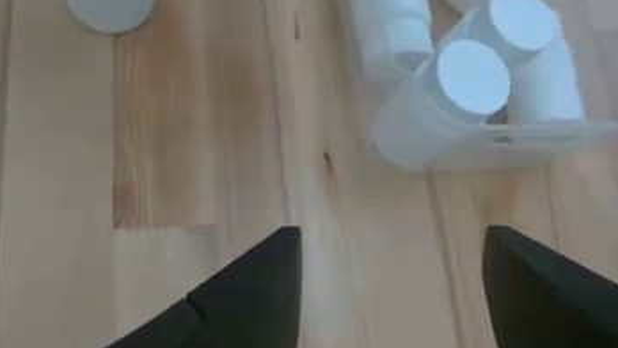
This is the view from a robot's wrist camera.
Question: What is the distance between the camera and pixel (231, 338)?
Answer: 6.6 cm.

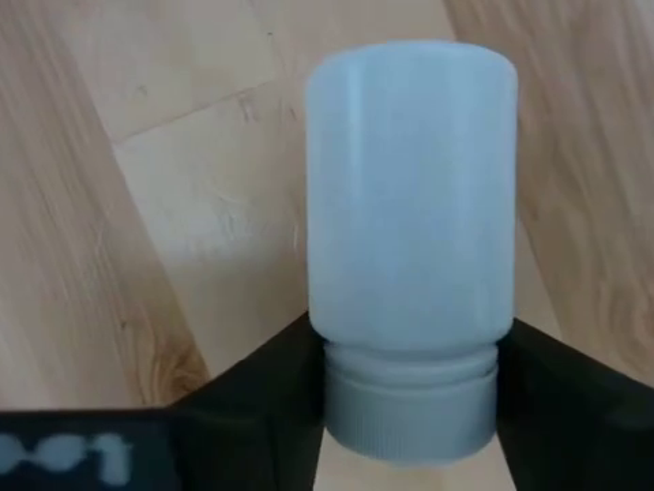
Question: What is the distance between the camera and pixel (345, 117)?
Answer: 7.3 cm.

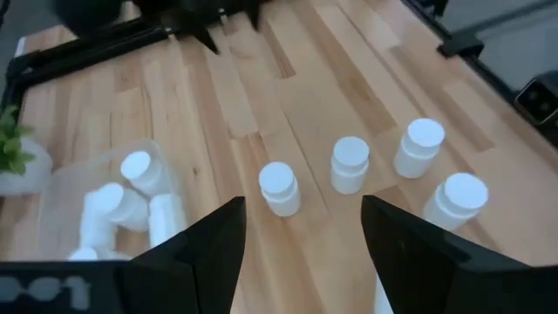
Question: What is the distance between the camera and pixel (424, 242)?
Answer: 6.7 cm.

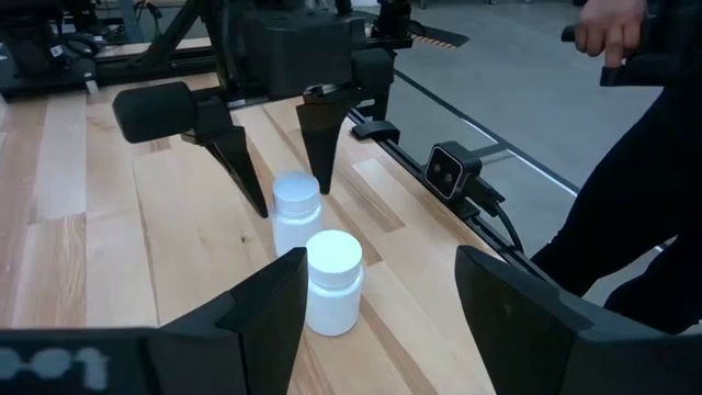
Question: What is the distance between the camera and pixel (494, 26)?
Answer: 419.2 cm.

